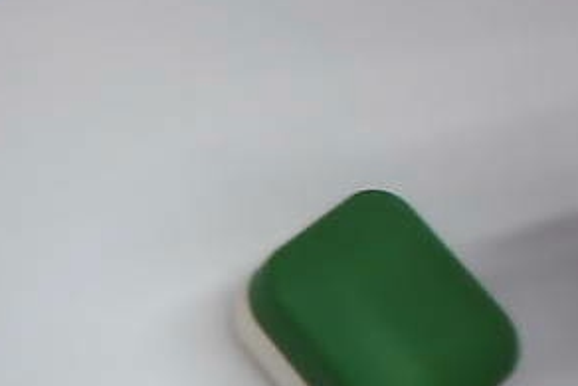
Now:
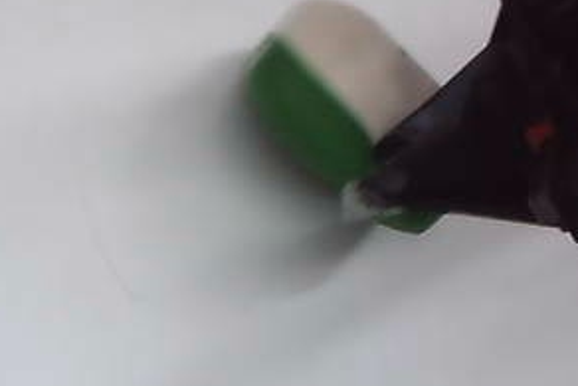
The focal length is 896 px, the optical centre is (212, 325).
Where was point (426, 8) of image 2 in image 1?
[574, 127]
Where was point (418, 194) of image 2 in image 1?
moved
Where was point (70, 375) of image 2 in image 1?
out of view
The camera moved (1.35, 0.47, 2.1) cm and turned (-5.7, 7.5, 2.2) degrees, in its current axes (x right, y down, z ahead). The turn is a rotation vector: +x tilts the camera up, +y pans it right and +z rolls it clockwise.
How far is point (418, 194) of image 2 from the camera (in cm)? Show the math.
Match in image 1: it moved, so can't triangulate
Estimated depth ~ 33.7 cm
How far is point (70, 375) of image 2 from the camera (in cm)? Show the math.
Match in image 1: out of view, so can't triangulate
Estimated depth ~ 34.9 cm
